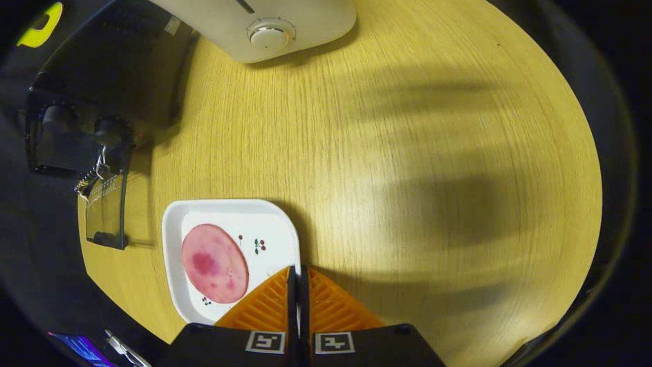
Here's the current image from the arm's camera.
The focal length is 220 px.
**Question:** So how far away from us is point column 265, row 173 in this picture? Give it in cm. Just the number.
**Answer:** 16.3

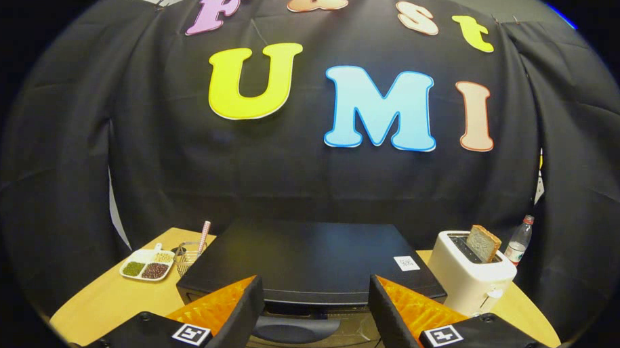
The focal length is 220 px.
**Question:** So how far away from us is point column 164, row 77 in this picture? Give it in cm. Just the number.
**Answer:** 60.6

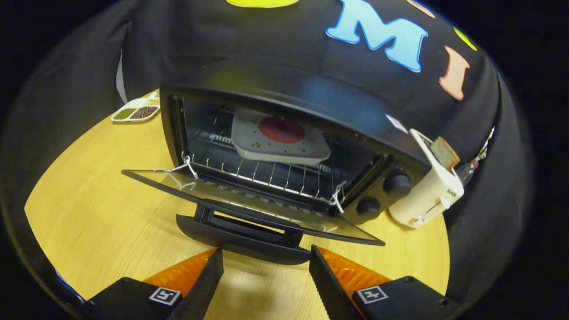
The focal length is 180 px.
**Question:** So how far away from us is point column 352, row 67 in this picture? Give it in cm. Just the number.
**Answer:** 51.0

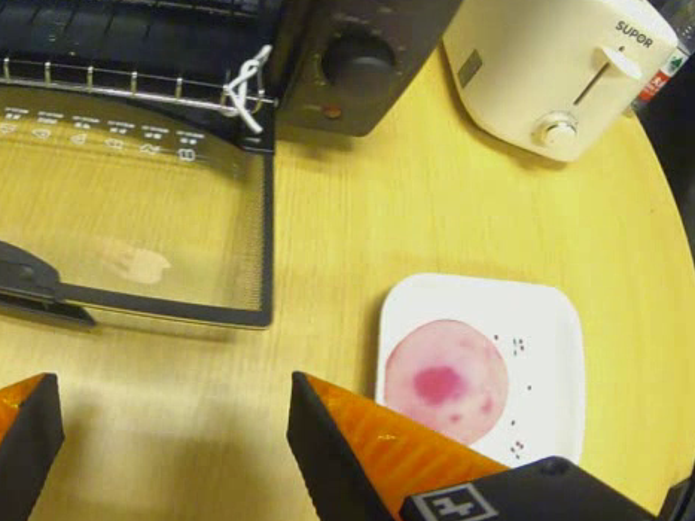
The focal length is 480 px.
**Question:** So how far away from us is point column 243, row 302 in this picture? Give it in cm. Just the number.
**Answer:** 23.3

